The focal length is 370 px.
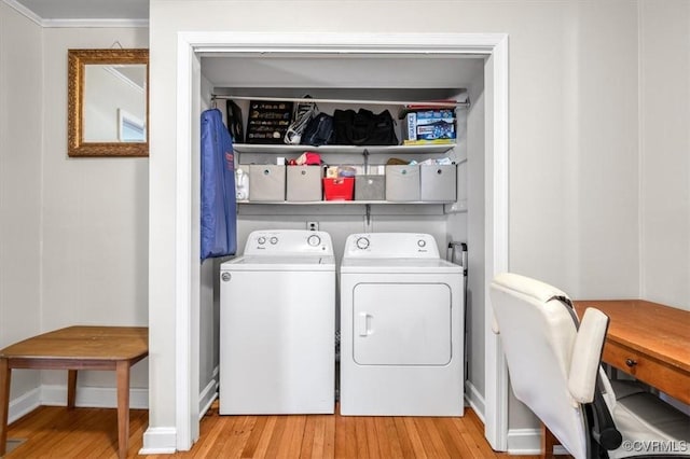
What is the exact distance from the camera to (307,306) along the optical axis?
7.22 ft

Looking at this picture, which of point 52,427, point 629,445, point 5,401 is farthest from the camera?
point 52,427

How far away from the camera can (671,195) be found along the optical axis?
1734 millimetres

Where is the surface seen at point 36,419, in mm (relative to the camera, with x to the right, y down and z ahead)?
(-1798, 1107, 2176)

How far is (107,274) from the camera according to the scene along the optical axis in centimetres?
239

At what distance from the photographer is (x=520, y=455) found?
1840 millimetres

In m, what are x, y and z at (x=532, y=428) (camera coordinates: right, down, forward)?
(0.93, 0.99, 1.86)

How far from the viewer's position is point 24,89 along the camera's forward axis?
225cm

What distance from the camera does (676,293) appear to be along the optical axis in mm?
1705

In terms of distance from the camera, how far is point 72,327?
2.30 m

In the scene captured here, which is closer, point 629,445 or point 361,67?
point 629,445

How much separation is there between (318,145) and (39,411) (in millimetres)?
2415

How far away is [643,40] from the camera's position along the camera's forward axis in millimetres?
1848

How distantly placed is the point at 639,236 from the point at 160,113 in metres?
2.47

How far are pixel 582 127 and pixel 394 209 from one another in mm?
1390

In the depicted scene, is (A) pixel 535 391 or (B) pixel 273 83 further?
(B) pixel 273 83

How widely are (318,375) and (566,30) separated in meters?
2.26

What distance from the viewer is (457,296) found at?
2.19m

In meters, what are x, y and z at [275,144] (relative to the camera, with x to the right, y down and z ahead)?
(-0.49, -0.60, 2.66)

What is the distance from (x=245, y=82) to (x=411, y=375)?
202cm

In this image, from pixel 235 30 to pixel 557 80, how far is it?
162 centimetres

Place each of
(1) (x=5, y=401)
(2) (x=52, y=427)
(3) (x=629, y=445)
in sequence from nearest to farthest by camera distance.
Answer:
(3) (x=629, y=445)
(1) (x=5, y=401)
(2) (x=52, y=427)
